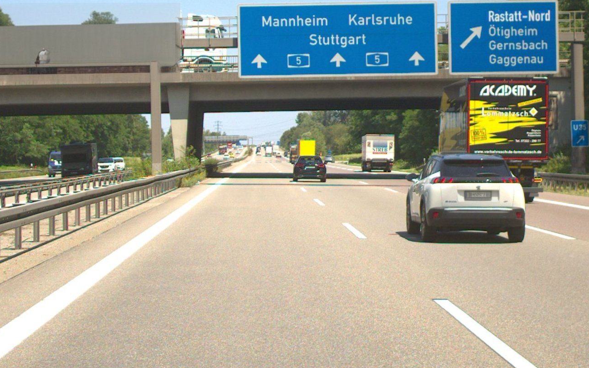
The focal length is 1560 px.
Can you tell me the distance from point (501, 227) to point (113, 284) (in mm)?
9101

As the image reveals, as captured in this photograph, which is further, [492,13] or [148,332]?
[492,13]

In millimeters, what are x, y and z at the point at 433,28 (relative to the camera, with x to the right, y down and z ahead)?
(6659, -7378, 74571)

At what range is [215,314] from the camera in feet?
48.5

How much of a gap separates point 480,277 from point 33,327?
7484 millimetres

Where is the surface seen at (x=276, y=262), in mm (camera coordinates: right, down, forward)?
(-244, 1079, 21590)

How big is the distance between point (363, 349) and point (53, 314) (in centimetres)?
367

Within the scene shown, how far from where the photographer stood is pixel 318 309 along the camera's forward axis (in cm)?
1527

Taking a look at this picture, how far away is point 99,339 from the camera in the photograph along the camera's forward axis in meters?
12.7

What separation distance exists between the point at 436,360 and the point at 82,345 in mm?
2806

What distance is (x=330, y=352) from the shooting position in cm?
1198

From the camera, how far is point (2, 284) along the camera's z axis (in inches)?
690

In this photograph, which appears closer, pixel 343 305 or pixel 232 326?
pixel 232 326

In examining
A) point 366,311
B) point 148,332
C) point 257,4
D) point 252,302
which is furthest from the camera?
point 257,4

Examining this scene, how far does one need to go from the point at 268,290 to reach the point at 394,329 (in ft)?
13.0

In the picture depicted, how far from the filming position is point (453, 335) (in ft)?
42.9

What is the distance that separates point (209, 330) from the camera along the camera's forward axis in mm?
13305

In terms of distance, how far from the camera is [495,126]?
48.0 metres

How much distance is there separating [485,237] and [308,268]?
27.4 ft

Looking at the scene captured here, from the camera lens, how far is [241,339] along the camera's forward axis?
12.7 meters

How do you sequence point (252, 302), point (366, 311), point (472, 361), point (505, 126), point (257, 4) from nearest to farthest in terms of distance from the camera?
point (472, 361)
point (366, 311)
point (252, 302)
point (505, 126)
point (257, 4)

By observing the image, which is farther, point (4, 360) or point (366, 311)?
point (366, 311)

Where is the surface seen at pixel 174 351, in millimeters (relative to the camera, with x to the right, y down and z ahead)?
(-916, 1270, 11935)
